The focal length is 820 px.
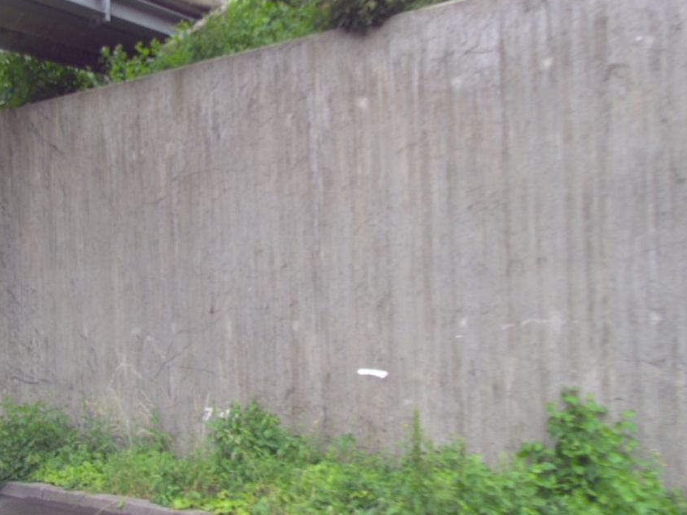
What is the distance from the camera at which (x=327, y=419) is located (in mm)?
6950

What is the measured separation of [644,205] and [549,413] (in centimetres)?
148

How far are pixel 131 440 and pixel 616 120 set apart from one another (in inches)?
206

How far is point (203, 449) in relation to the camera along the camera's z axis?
7.61m

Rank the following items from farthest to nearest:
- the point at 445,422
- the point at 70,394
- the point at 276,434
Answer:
the point at 70,394
the point at 276,434
the point at 445,422

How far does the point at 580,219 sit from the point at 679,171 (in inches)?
25.0

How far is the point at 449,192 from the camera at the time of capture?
6.53 meters

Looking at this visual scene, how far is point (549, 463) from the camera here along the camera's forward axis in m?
6.01

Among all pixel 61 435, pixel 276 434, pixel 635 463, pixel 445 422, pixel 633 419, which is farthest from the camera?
pixel 61 435

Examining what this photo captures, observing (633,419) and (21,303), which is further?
(21,303)

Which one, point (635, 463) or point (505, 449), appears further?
point (505, 449)

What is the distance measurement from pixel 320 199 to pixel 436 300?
51.5 inches

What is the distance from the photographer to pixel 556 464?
19.7ft

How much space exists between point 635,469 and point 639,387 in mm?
523

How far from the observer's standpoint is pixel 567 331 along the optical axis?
6.04 meters

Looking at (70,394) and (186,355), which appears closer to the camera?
(186,355)

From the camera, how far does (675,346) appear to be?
578 cm

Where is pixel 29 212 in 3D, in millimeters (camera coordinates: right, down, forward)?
(-3650, -539, 9108)

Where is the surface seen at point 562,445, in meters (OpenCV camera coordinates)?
(1.47, 1.27, 5.98)

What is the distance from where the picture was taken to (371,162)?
6.87m

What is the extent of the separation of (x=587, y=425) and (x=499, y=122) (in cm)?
220

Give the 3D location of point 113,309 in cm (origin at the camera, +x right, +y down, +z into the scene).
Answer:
(-240, 52, 830)

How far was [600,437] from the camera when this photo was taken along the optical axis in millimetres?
5890
